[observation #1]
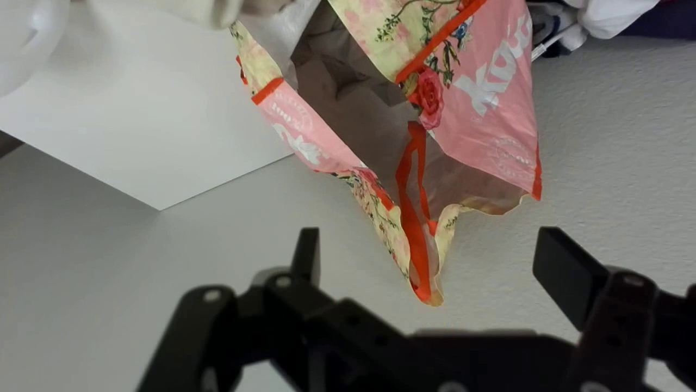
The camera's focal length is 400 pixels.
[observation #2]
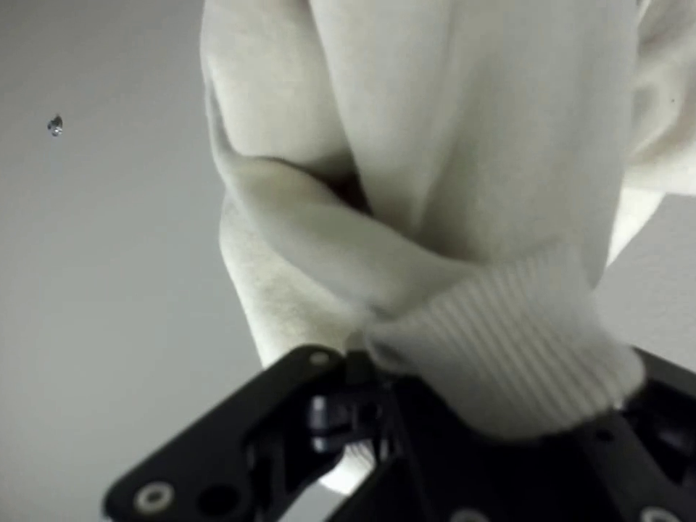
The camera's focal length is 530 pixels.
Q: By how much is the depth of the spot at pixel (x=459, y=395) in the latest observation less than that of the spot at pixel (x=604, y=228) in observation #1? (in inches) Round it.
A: 17 inches
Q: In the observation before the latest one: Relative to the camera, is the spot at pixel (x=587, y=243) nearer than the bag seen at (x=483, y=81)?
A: No
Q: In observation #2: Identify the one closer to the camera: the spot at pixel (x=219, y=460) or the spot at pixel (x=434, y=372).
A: The spot at pixel (x=219, y=460)
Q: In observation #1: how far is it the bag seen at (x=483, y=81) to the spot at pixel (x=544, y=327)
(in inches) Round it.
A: 13 inches
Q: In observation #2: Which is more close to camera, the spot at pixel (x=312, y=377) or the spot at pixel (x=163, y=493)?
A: The spot at pixel (x=163, y=493)
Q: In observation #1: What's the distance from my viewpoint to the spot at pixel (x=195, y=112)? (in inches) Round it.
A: 32 inches
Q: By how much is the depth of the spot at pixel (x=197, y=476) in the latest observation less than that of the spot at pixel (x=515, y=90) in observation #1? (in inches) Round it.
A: 16 inches
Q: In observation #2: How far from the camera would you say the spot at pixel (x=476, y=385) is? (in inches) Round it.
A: 4 inches
